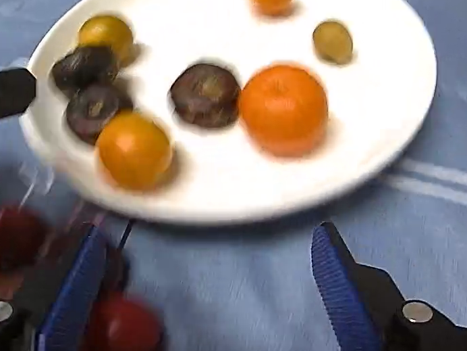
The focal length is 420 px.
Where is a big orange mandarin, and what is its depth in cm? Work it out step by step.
Pixel: (283, 101)
Edge pixels: (262, 70), (310, 150)
Size in pixels = √((310 − 262)² + (150 − 70)²) = 93 px
Real size ≈ 4.5 cm
Depth = focal length × real size / size in pixels = 420 × 4.5 / 93 = 20.3 cm
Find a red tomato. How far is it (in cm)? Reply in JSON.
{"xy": [123, 327], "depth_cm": 14.2}
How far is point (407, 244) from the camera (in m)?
0.172
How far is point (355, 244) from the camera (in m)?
0.177
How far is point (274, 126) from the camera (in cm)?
19.4
